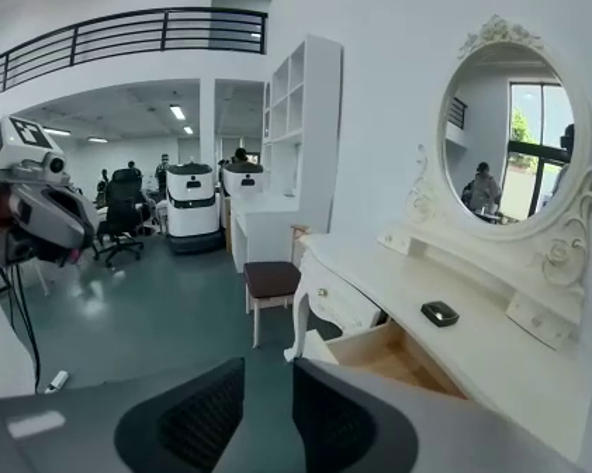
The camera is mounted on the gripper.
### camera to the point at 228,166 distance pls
2.50 metres

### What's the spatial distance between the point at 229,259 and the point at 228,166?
1.15 metres

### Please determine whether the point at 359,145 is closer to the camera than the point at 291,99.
yes

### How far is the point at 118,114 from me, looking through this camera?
3.23 metres

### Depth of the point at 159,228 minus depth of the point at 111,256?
1.15 metres

